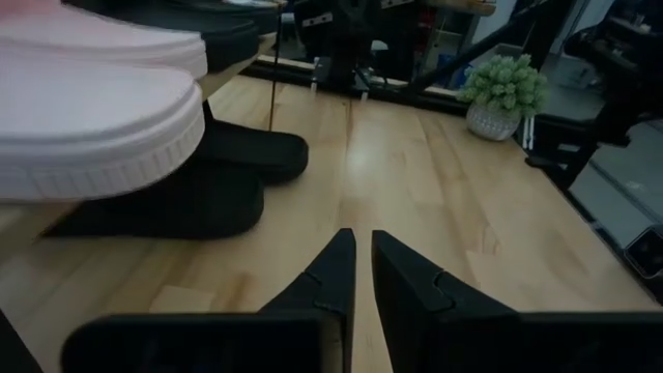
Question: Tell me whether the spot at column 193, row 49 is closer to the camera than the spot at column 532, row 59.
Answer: Yes

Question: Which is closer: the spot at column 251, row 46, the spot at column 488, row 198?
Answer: I'd say the spot at column 251, row 46.

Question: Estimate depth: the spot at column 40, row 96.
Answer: About 12 cm from the camera.

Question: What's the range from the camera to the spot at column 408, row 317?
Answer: The spot at column 408, row 317 sits about 7 cm away.

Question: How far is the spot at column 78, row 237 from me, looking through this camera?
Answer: 29 cm.

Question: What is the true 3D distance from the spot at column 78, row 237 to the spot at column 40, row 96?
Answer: Just about 22 cm.

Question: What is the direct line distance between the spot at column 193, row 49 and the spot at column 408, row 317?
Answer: It comes to 20 cm.

